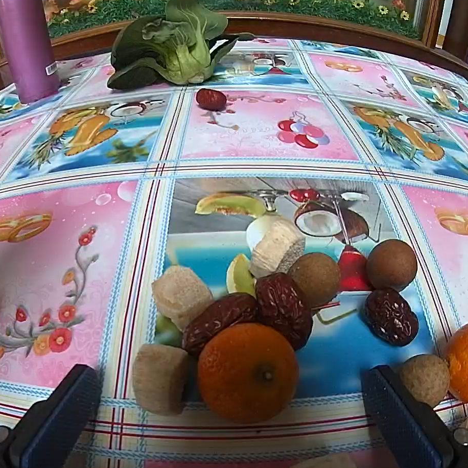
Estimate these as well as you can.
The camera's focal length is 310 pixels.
Q: Making a collage where they overlap and the real depth order is kept, which of the orange located at (247, 372) or the lone date goes in front?
A: the orange
Q: If you cropped rows off the top of the photo one at a time, which of the lone date or the orange located at (247, 372) would disappear first?
A: the lone date
Q: Which of the orange located at (247, 372) or the lone date leaves more empty space between itself and the top of the image?
A: the orange
Q: Would the lone date need a longer hook than the orange located at (247, 372) to pull it in to the camera?
A: yes
